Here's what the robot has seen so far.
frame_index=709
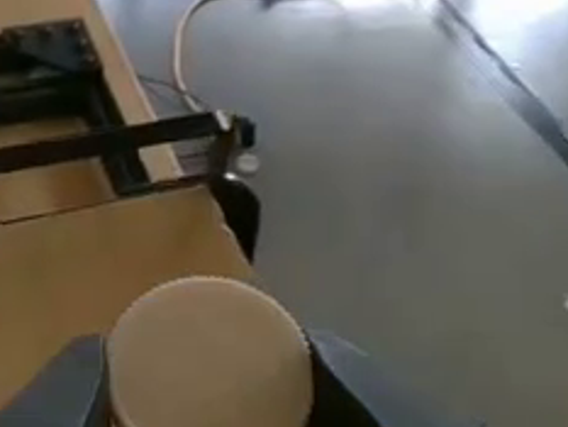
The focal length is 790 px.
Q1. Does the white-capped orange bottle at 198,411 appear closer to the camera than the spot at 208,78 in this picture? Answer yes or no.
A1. yes

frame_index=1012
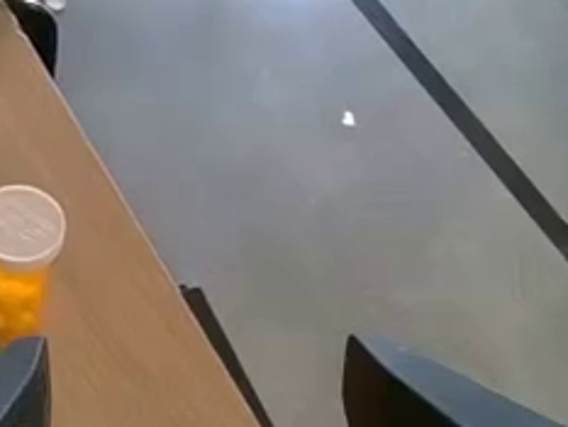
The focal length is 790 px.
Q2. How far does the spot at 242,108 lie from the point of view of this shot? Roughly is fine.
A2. approx. 6 feet

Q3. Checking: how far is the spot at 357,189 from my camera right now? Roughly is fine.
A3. approx. 6 feet

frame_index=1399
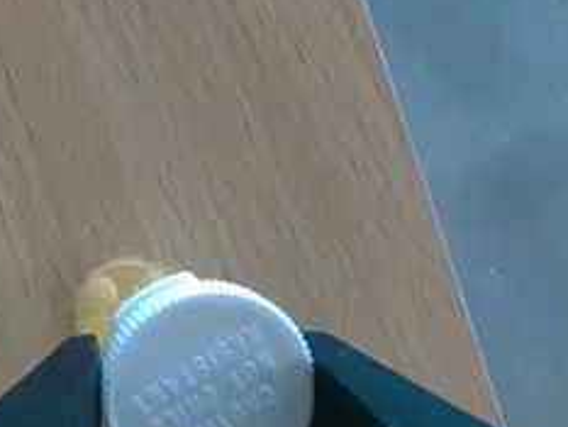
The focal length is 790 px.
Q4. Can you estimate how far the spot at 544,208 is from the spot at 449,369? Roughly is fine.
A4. approx. 4 feet

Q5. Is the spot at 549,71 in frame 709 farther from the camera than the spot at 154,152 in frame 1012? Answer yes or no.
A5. yes

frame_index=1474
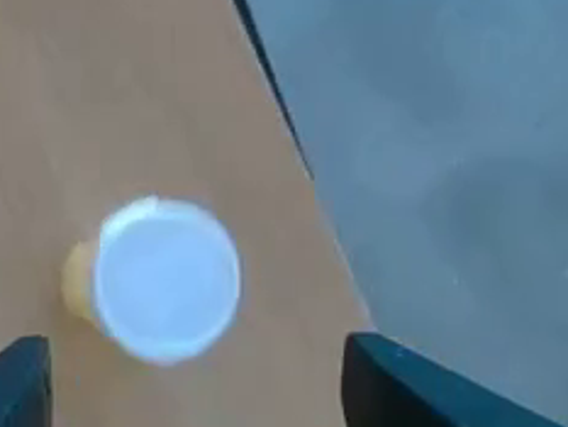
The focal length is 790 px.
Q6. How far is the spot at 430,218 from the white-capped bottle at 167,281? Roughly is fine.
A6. approx. 4 feet

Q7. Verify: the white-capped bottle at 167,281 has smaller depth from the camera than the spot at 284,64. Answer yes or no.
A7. yes

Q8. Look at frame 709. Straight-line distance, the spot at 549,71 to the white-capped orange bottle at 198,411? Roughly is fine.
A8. approx. 7 feet

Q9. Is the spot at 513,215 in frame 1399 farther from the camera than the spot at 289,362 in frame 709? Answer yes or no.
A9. yes

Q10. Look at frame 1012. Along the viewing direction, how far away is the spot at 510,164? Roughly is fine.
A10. approx. 6 feet

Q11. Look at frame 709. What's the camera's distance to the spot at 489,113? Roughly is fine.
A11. approx. 7 feet

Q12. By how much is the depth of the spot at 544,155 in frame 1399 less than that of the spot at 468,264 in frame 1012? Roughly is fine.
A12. 1 foot

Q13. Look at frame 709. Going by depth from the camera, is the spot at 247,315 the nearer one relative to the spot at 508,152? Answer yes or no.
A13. yes

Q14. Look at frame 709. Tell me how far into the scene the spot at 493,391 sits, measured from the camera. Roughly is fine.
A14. approx. 5 feet

